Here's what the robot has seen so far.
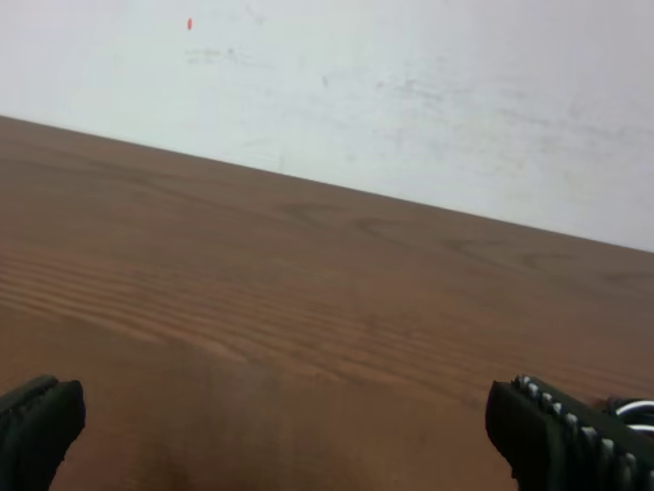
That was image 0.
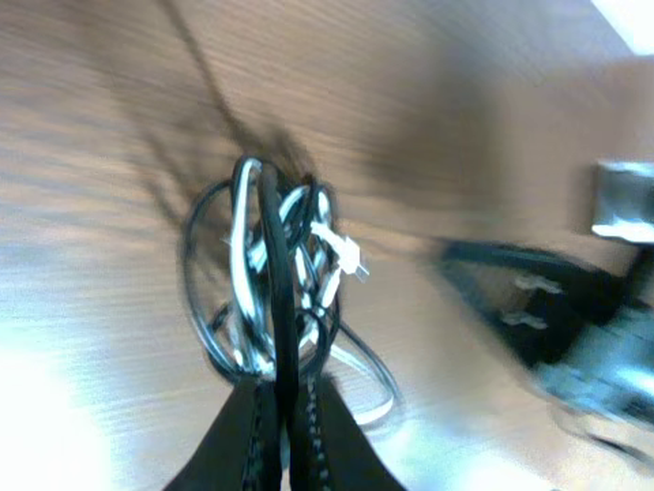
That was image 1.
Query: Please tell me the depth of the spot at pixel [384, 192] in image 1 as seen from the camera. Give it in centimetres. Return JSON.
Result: {"result_cm": 37.2}
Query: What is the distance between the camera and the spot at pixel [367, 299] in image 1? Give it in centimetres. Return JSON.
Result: {"result_cm": 37.7}
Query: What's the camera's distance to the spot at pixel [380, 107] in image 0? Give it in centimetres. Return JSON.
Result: {"result_cm": 57.2}
